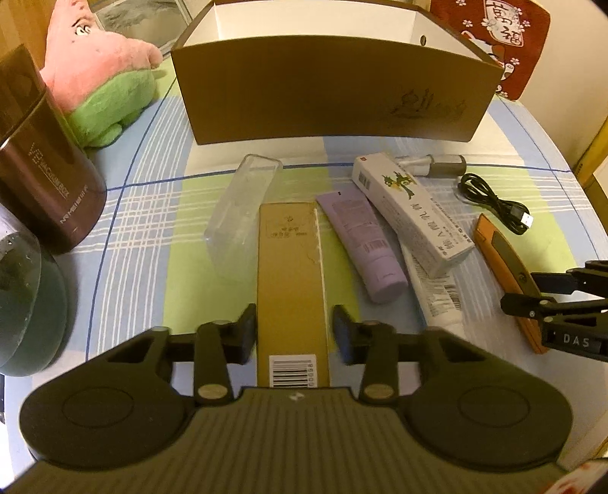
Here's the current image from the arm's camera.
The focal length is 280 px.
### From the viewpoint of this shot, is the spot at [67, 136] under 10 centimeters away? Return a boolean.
False

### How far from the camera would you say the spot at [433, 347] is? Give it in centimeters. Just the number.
7.7

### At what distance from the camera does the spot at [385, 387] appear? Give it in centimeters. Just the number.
6.1

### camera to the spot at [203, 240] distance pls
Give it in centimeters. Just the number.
23.0

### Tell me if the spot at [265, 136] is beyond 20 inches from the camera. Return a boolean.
False

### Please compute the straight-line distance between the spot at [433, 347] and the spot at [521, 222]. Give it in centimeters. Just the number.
24.4

